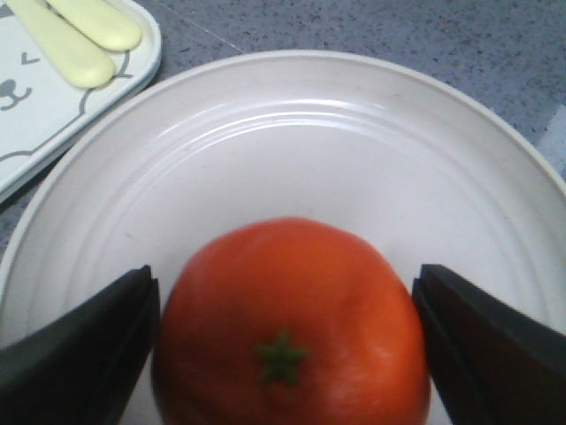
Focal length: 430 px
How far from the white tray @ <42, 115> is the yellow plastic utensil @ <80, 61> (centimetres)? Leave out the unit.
3.0
